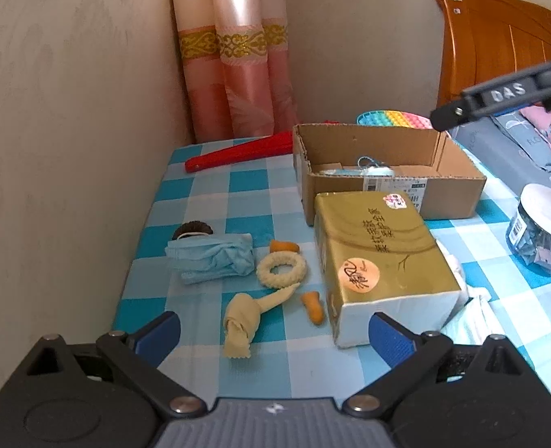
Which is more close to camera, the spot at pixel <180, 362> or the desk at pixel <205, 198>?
The spot at pixel <180, 362>.
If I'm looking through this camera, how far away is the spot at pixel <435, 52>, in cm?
103.7 cm.
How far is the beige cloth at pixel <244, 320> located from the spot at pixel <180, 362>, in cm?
6.7 cm.
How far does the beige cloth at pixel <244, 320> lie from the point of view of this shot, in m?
0.227 m.
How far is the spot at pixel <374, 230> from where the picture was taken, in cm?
24.2 cm.
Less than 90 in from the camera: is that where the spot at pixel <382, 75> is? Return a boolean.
True
